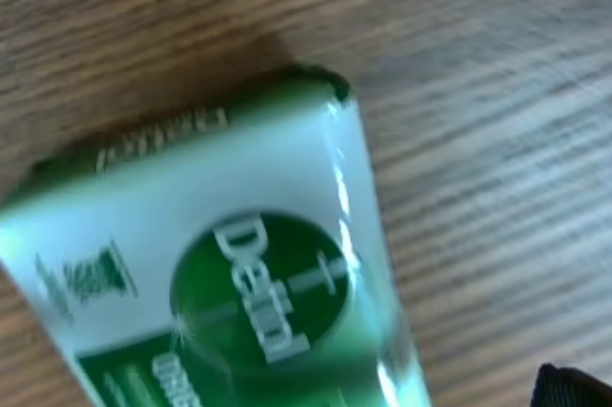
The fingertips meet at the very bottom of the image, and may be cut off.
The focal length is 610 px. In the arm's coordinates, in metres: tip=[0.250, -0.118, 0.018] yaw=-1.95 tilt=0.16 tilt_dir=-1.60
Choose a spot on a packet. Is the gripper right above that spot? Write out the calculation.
Packet: pixel (187, 242)
Where the gripper would land: (249, 375)
Error right in the picture ≈ -0.009 m
Error up in the picture ≈ 0.023 m
Picture right, in the arm's axes = (cos(yaw), sin(yaw)) = (cos(-1.95), sin(-1.95)) = (-0.370, -0.929)
Picture up, in the arm's axes = (-sin(yaw), cos(yaw)) = (0.929, -0.370)
Move = error right × picture right + error up × picture up = -0.009 × (-0.370, -0.929) + 0.023 × (0.929, -0.370) = (0.025, 0.000) m
Goal = tip + move = (0.250, -0.118) + (0.025, 0.000) = (0.275, -0.118) m
Distance to move = √(0.025² + 0.000²) = 0.025 m
Lined up (within 0.02 m)? 0.025 ≥ 0.02, so no
